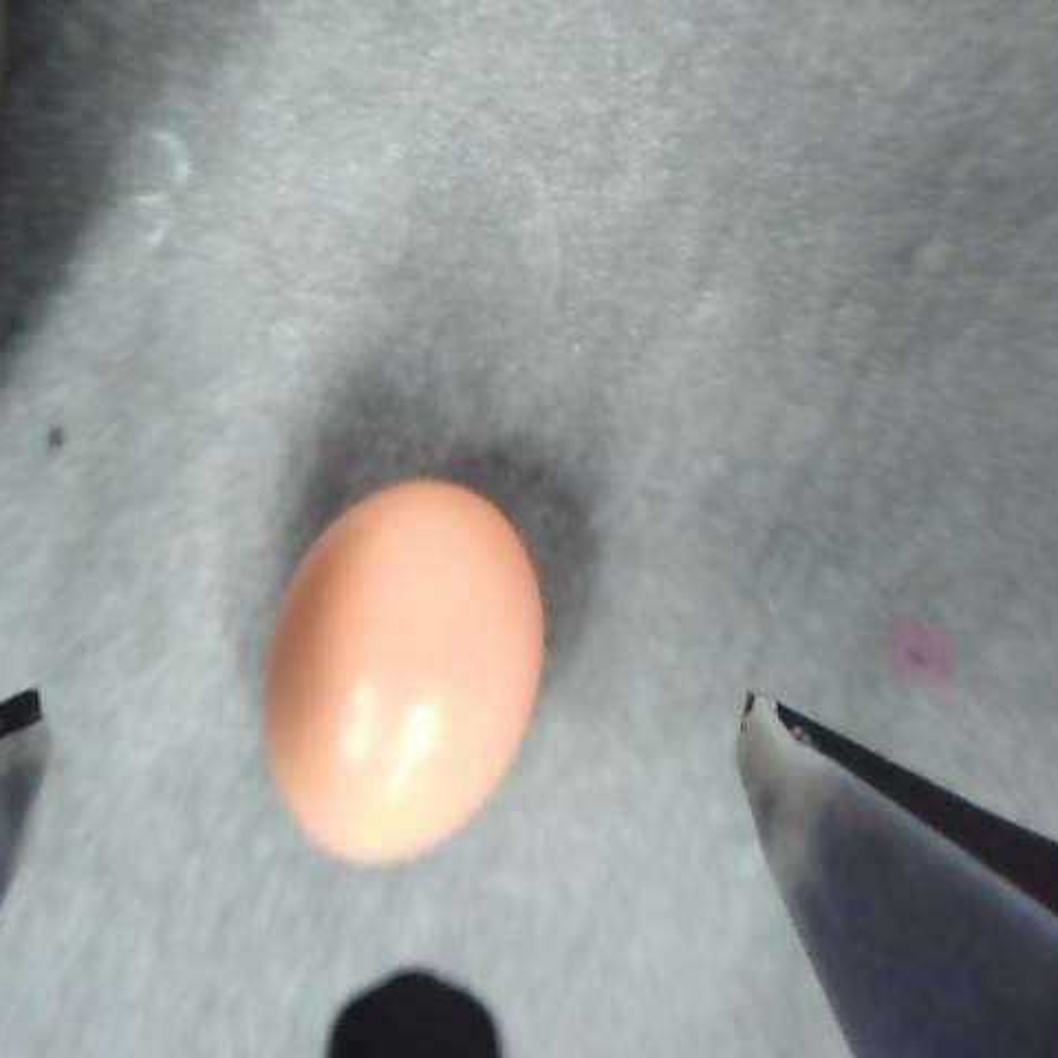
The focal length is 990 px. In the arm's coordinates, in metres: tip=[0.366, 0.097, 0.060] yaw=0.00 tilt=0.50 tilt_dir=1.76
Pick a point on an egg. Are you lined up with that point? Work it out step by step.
Egg: at (404, 668)
Where the gripper would land: (407, 711)
Error right in the picture ≈ -0.001 m
Error up in the picture ≈ 0.006 m
Picture right, in the arm's axes = (cos(yaw), sin(yaw)) = (cos(0.00), sin(0.00)) = (1.000, 0.000)
Picture up, in the arm's axes = (-sin(yaw), cos(yaw)) = (0.000, 1.000)
Move = error right * picture right + error up * picture up = -0.001 * (1.000, 0.000) + 0.006 * (0.000, 1.000) = (-0.001, 0.006) m
Target = tip + move = (0.366, 0.097) + (-0.001, 0.006) = (0.365, 0.103) m
Distance to move = sqrt((-0.001)^2 + 0.006^2) = 0.006 m
Lined up (within 0.02 m)? 0.006 < 0.02, so yes
